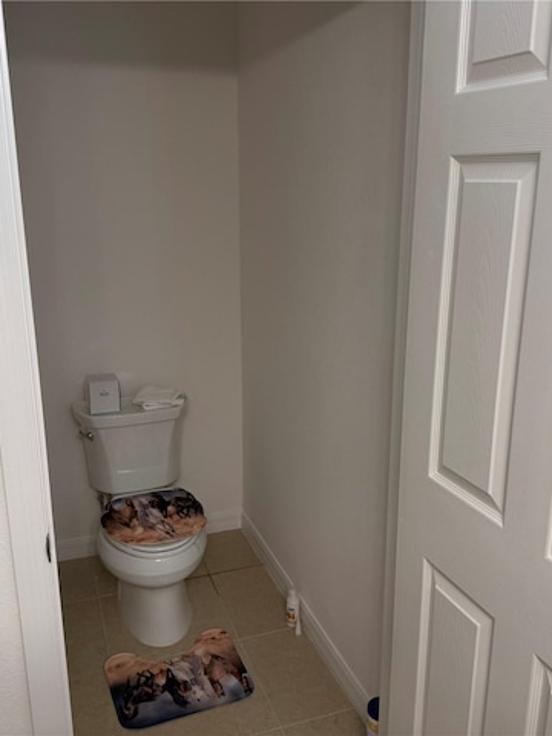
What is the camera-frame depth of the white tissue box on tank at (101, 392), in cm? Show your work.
Edge pixels: (103, 374), (103, 415)
Real span across the line of sight ~ 15.2 cm
Span in pixels = 415 - 374 = 41 px
Focal length ~ 690 px
Distance from the camera = focal length * real span / span in pixels = 690 * 15.2 / 41 = 255.8 cm
